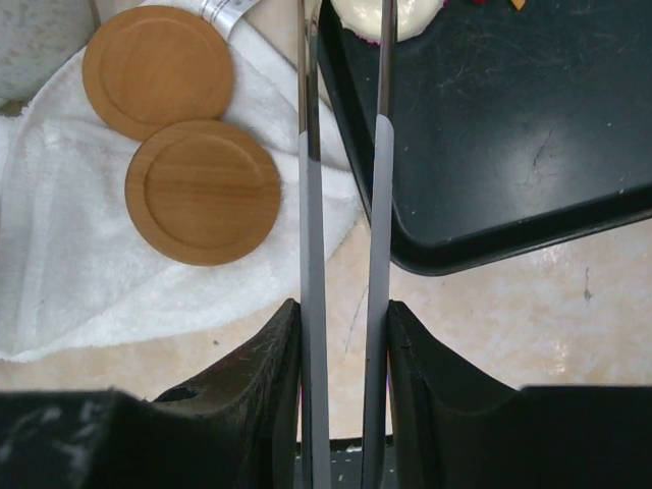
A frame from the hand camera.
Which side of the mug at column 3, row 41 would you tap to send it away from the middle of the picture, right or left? Right.
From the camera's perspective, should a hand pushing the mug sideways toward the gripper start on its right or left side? Left.
